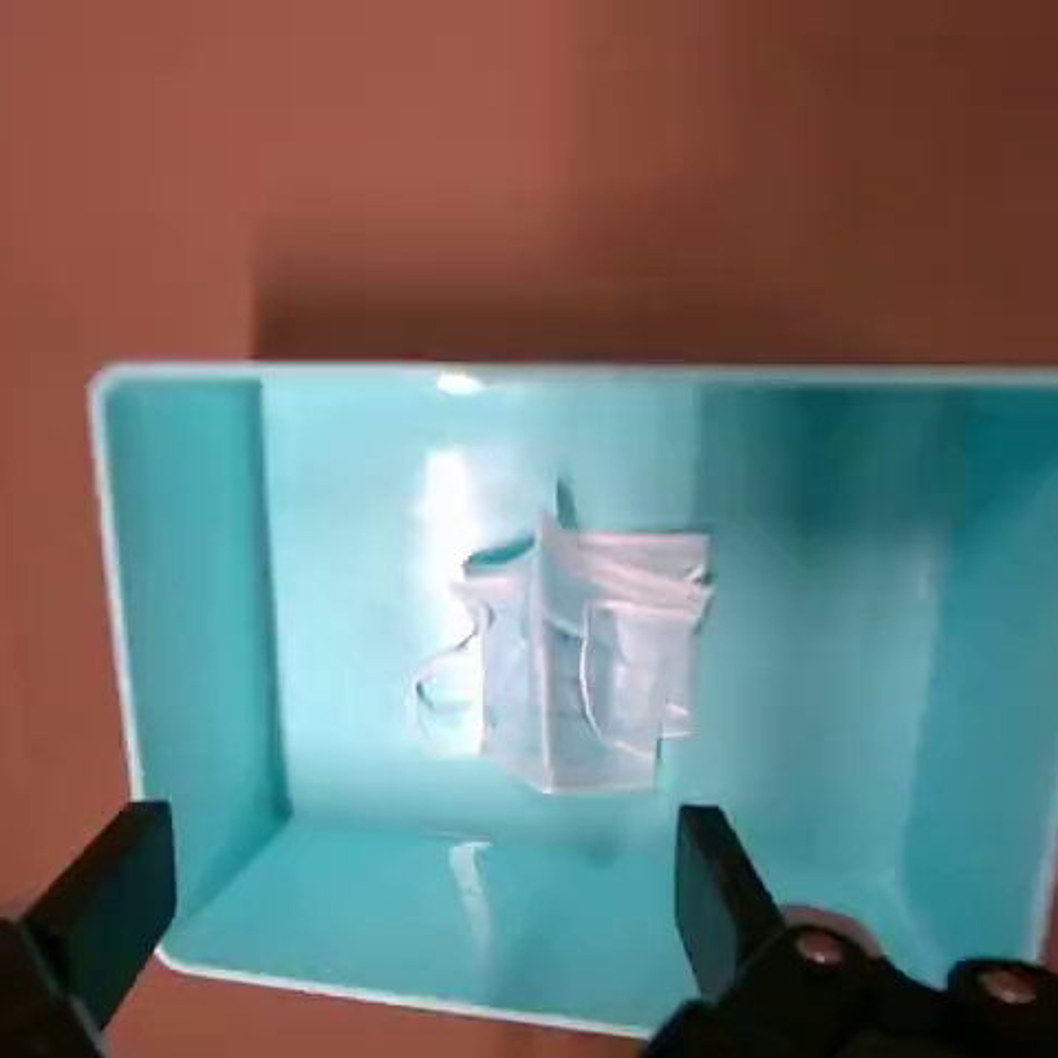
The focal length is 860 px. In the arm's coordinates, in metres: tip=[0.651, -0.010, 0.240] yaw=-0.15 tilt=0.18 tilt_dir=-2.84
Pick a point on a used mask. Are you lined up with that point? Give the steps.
Used mask: at (583, 662)
Going straight down, the gripper lands at: (546, 555)
Gap right in the picture ≈ 0.016 m
Gap up in the picture ≈ -0.048 m
Picture right, in the arm's axes = (cos(yaw), sin(yaw)) = (cos(-0.15), sin(-0.15)) = (0.989, -0.149)
Picture up, in the arm's axes = (-sin(yaw), cos(yaw)) = (0.149, 0.989)
Move = gap right · picture right + gap up · picture up = 0.016 · (0.989, -0.149) + (-0.048) · (0.149, 0.989) = (0.009, -0.050) m
New position = tip + move = (0.651, -0.010) + (0.009, -0.050) = (0.660, -0.060) m
Distance to move = √(0.009² + (-0.050)²) = 0.051 m
Lined up (within 0.02 m)? 0.051 ≥ 0.02, so no
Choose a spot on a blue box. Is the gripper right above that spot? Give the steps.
Blue box: at (803, 761)
Going straight down, the gripper lands at: (546, 555)
Gap right in the picture ≈ 0.114 m
Gap up in the picture ≈ -0.091 m
Picture right, in the arm's axes = (cos(yaw), sin(yaw)) = (cos(-0.15), sin(-0.15)) = (0.989, -0.149)
Picture up, in the arm's axes = (-sin(yaw), cos(yaw)) = (0.149, 0.989)
Move = gap right · picture right + gap up · picture up = 0.114 · (0.989, -0.149) + (-0.091) · (0.149, 0.989) = (0.099, -0.107) m
New position = tip + move = (0.651, -0.010) + (0.099, -0.107) = (0.750, -0.117) m
Distance to move = √(0.099² + (-0.107)²) = 0.146 m
Lined up (within 0.02 m)? 0.146 ≥ 0.02, so no
